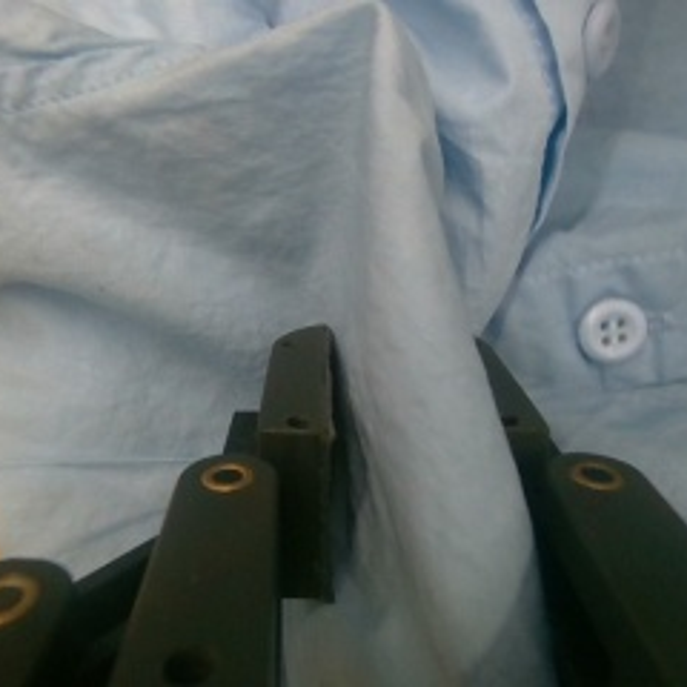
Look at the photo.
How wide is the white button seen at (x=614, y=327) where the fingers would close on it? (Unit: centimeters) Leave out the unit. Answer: 1.1
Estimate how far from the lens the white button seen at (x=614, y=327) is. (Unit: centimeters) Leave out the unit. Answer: 10.7
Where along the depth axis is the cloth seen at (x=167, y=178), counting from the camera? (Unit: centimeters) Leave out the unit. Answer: 11.4
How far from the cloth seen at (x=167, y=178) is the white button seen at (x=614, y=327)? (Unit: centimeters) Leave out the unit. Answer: 8.4
